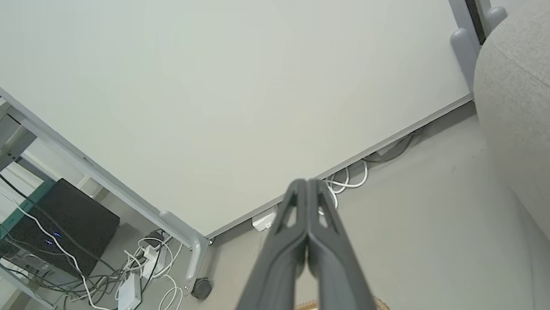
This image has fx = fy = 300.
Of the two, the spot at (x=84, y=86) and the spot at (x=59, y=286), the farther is the spot at (x=59, y=286).
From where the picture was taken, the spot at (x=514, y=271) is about 0.44 m away.
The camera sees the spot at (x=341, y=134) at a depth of 0.78 m.
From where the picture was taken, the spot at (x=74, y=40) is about 0.70 m away.
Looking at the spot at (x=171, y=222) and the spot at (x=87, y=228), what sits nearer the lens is the spot at (x=171, y=222).
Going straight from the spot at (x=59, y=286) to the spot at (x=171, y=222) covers 1.38 m.
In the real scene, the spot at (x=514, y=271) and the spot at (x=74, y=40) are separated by 0.98 m, point to point.
